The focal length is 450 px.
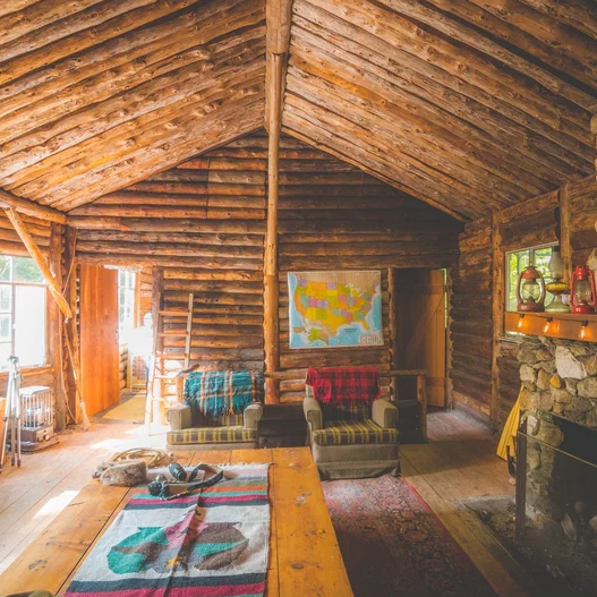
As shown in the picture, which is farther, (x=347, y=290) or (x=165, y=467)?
(x=347, y=290)

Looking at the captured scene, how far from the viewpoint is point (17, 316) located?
6.17m

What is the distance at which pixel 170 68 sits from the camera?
14.2 ft

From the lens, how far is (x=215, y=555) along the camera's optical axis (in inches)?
86.0

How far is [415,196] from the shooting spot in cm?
729

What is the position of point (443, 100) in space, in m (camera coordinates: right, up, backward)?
(1.39, 1.90, -4.29)

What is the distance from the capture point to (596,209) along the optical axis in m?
4.52

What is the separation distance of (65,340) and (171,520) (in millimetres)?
5197

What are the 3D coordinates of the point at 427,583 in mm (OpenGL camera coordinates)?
(874, -1937, -3117)

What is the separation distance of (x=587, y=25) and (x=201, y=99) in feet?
12.6

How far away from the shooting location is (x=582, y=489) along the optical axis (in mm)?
3171

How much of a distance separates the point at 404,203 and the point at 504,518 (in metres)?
4.86

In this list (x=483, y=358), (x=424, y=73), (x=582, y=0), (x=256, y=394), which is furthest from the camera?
(x=483, y=358)

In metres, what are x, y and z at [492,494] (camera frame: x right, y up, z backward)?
(1.90, -1.92, -4.50)

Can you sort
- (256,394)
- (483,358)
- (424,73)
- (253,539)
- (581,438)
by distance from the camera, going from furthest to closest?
1. (483,358)
2. (256,394)
3. (424,73)
4. (581,438)
5. (253,539)

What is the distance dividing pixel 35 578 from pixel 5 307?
503 cm

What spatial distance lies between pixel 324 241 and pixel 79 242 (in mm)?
3933

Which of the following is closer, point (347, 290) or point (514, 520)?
point (514, 520)

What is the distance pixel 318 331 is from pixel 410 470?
9.09 feet

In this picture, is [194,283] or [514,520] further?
[194,283]

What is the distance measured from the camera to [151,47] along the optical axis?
3948mm

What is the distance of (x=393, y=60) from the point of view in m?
4.06

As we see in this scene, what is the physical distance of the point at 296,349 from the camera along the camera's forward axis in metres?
7.34
